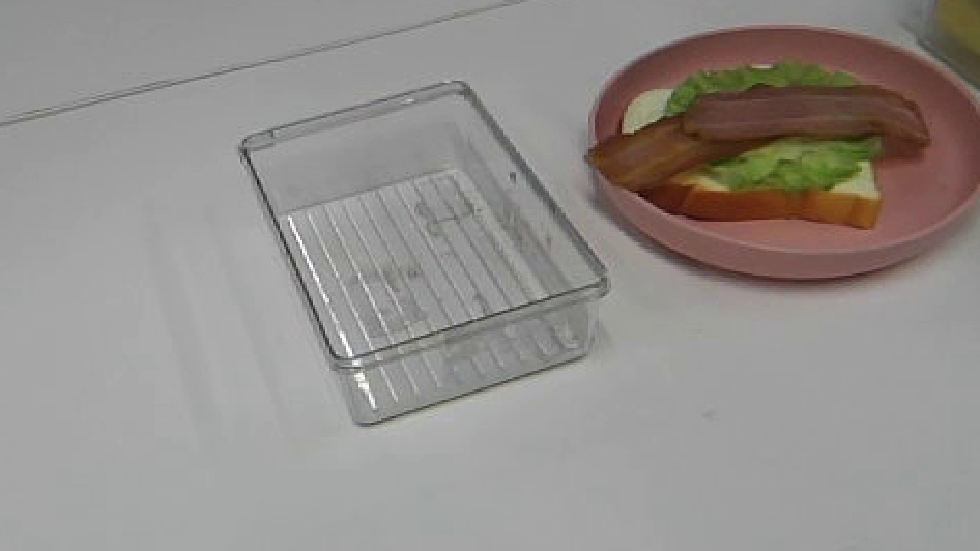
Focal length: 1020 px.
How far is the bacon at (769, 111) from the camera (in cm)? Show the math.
True size ≈ 12.6 cm
Edge pixels: (686, 110), (920, 115)
Size in pixels = √((920 − 686)² + (115 − 110)²) = 234 px
Depth = focal length × true size / size in pixels = 1020 × 12.6 / 234 = 54.9 cm
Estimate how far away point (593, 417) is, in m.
0.470
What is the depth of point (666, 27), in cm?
69.0
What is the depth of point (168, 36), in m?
0.730
